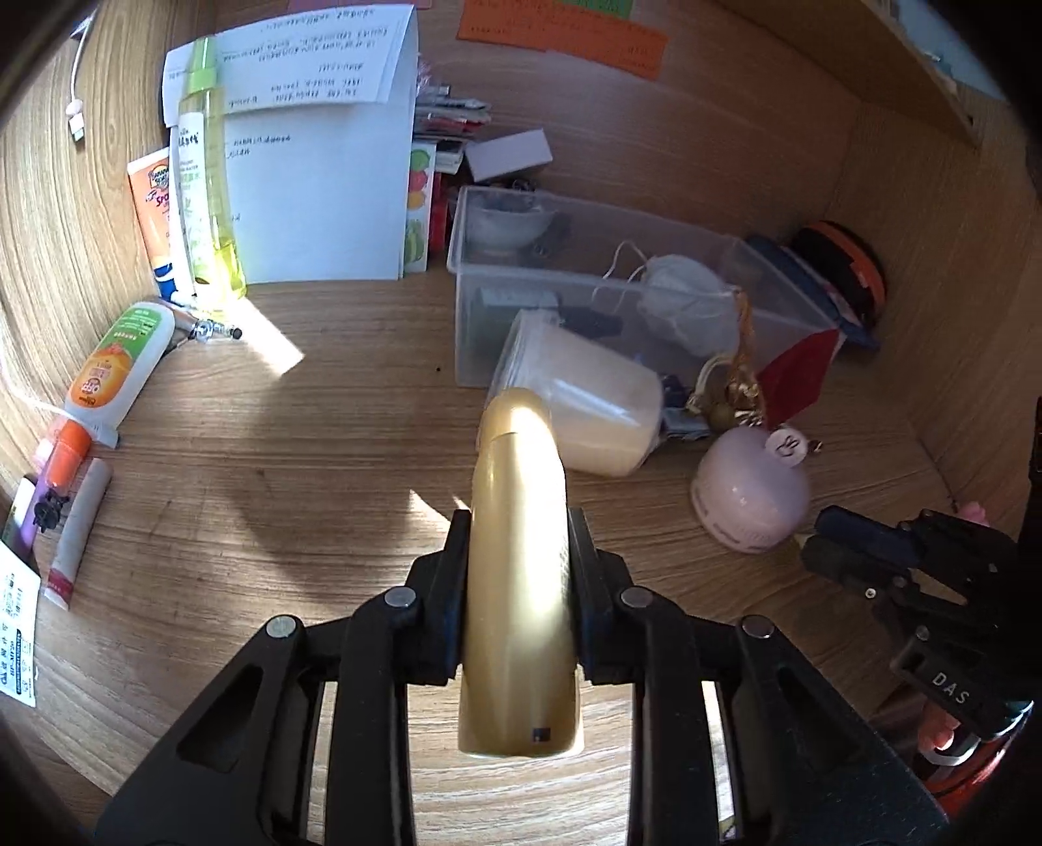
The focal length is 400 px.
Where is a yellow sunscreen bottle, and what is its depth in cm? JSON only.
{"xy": [517, 566], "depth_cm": 8.6}
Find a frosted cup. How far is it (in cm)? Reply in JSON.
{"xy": [579, 397], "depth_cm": 14.8}
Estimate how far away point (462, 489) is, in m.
0.172
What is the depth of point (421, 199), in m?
0.262
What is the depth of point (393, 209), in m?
0.258
